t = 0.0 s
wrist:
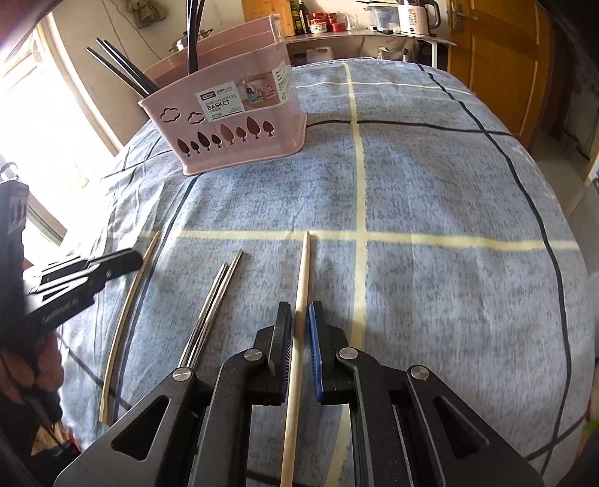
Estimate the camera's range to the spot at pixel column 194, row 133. approx. 19.4 centimeters
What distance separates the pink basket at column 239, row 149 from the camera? approx. 21.2 centimeters
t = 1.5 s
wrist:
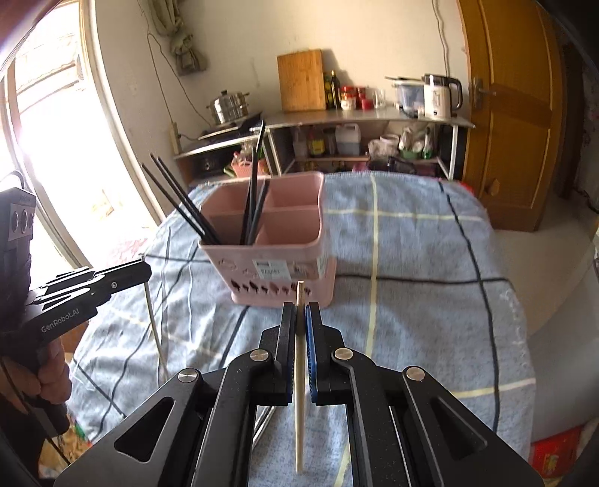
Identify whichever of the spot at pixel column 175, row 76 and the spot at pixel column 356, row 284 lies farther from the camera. the spot at pixel column 175, row 76
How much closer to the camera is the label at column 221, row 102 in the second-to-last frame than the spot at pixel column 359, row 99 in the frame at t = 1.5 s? 101.7 centimeters
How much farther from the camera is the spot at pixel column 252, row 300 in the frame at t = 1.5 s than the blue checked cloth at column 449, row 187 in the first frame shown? 16.4 centimeters
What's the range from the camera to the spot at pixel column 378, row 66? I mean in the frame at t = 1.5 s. approx. 104.0 centimeters
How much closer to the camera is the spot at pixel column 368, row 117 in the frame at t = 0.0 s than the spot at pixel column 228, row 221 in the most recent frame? 5.8 centimeters
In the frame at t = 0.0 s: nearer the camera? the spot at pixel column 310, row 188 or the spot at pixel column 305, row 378 the spot at pixel column 305, row 378
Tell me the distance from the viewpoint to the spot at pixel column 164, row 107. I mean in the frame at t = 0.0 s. approx. 16.2 centimeters
